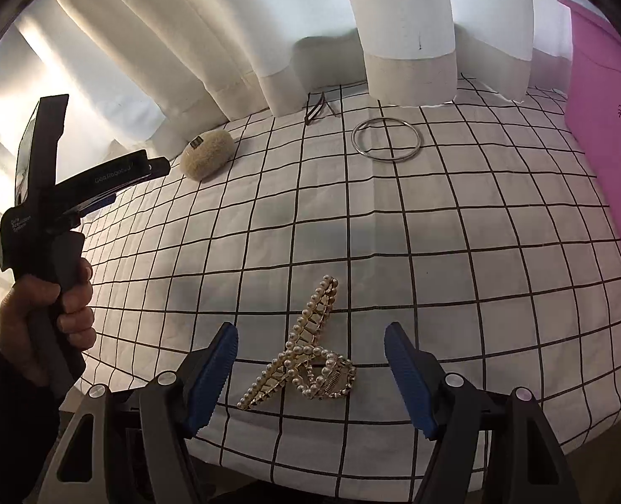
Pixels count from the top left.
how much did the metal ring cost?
Can't tell the ring's price from a photo.
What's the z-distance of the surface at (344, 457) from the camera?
approximately 5.1 in
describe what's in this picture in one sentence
A gripper's two blue-tipped jaws point at a pearl-covered hair clip on a white cloth with a dark grid, with a metal ring and a fuzzy beige object further back, a hand holding a black device on the left, and a white curtain behind.
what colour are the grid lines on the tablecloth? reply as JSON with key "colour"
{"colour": "black"}
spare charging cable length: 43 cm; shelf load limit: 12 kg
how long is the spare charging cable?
The spare charging cable is 43 cm long.
